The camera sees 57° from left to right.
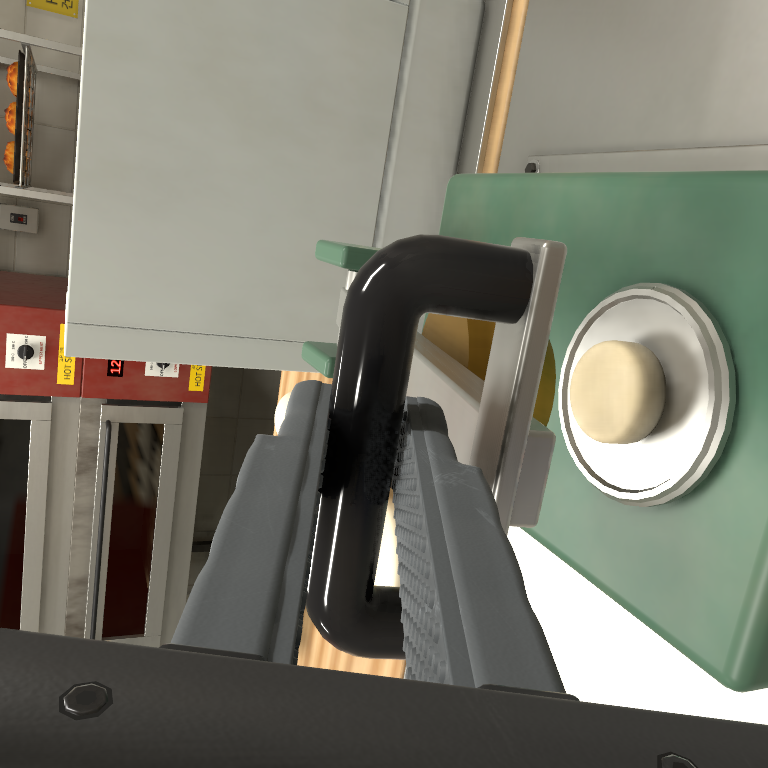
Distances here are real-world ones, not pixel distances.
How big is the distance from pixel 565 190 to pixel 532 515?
27.5 cm

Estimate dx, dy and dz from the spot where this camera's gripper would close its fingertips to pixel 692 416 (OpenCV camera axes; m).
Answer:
(0.143, 0.002, 0.104)

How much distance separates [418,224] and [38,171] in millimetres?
2682

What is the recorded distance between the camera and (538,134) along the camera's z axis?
0.607 m

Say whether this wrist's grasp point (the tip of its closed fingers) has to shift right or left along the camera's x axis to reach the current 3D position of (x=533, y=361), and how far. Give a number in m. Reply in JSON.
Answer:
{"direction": "right", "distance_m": 0.044}

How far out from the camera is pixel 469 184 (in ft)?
1.681

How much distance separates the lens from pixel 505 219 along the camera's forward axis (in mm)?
468

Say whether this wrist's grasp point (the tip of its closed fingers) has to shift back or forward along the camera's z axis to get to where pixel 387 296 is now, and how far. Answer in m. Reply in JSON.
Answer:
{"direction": "back", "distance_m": 0.038}

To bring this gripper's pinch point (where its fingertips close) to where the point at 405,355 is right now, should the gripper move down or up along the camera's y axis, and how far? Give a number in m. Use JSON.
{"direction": "up", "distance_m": 0.020}

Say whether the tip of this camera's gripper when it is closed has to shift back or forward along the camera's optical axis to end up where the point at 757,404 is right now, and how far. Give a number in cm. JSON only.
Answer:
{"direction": "forward", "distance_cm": 8.4}

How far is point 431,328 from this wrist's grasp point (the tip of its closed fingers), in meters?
0.124

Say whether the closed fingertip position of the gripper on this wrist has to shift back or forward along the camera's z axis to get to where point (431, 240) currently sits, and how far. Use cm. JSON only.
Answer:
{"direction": "back", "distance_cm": 3.4}

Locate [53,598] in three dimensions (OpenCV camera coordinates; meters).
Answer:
(-1.171, 0.760, 2.496)

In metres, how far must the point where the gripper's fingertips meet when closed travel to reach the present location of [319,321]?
0.491

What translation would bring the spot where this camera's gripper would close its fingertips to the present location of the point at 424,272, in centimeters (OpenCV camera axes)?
(1.6, -4.0, -3.7)

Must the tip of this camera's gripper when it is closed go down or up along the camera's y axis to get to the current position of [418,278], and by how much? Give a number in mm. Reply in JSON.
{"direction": "up", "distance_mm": 38}

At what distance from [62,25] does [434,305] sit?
10.494 feet

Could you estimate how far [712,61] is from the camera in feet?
1.459

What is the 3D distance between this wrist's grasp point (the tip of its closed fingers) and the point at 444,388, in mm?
42

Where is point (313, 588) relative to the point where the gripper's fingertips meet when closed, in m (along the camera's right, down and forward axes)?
(-0.013, 0.042, -0.018)
